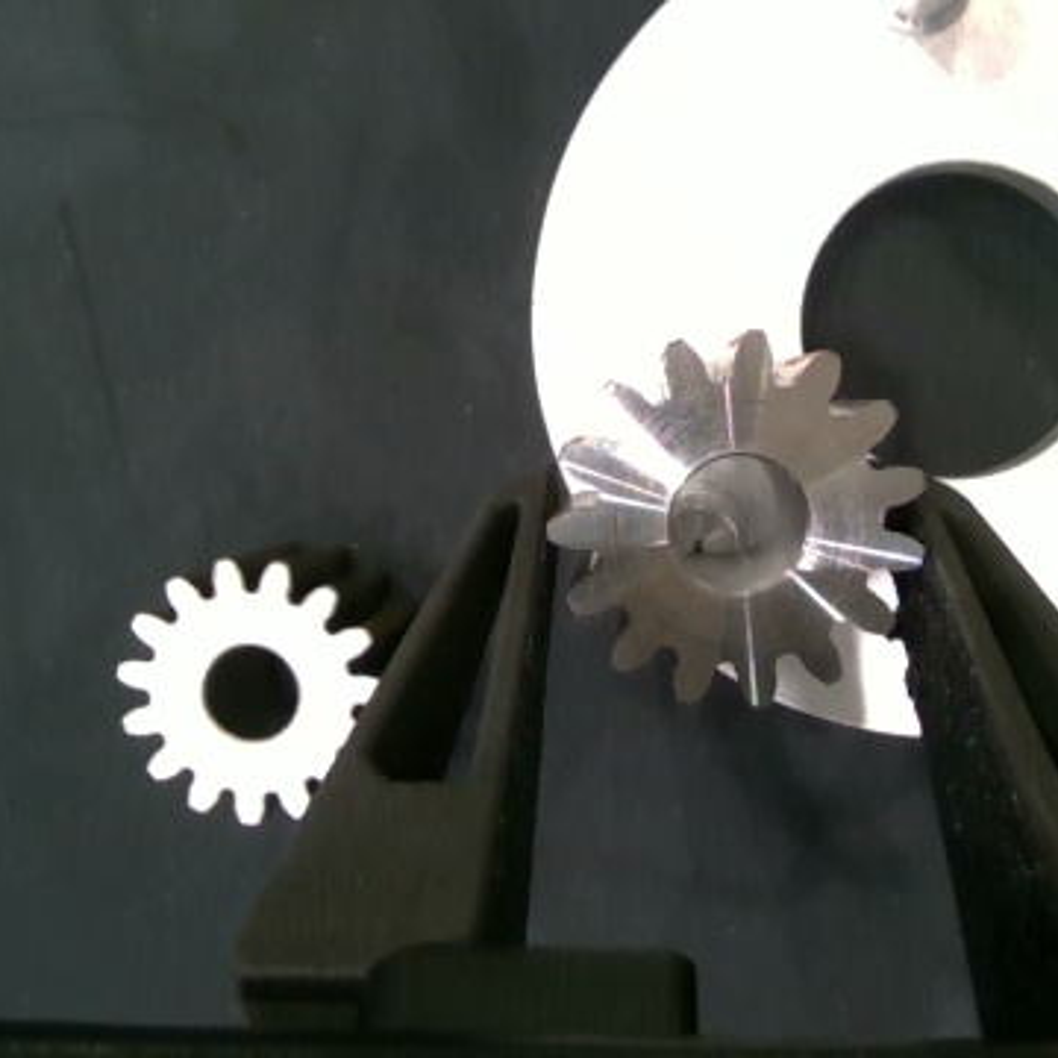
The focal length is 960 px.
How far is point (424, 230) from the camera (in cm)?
16.1
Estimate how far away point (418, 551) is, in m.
0.167
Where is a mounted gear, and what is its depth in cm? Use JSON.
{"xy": [730, 504], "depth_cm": 10.6}
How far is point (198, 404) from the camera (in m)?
0.165
